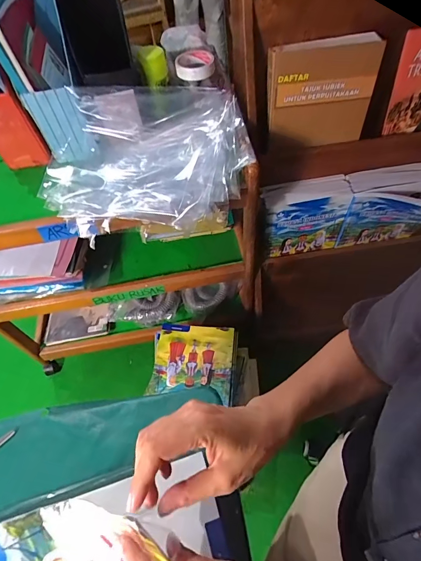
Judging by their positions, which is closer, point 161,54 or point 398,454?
point 398,454

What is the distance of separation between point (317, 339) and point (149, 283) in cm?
56.4

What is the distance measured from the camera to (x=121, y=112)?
74.8 centimetres

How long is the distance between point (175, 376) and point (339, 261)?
53.4 cm

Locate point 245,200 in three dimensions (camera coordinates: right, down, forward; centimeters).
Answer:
(7.1, -16.2, 69.2)

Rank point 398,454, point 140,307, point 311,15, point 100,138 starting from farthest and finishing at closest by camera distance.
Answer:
point 140,307, point 100,138, point 311,15, point 398,454

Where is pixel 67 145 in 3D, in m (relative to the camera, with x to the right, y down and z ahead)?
(-0.325, -0.305, 0.773)

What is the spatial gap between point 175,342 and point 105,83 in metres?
0.635

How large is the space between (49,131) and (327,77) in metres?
0.589

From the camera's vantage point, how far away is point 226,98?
0.677m

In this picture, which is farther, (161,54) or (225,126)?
(161,54)

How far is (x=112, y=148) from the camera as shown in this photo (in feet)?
2.461

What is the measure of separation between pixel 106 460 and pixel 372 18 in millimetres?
788

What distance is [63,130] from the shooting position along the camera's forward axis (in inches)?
29.31

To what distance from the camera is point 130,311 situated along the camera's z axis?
1.149 metres

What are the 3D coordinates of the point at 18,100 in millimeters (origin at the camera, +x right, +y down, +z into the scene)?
(-387, -364, 687)

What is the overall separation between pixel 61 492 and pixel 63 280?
597 mm

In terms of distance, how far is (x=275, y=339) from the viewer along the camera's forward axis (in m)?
1.111

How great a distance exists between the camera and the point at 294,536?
0.510m

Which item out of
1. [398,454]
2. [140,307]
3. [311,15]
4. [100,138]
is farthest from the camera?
[140,307]

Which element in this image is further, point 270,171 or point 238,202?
point 270,171

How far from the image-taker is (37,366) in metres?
1.222

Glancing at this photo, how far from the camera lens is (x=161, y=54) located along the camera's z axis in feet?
2.458
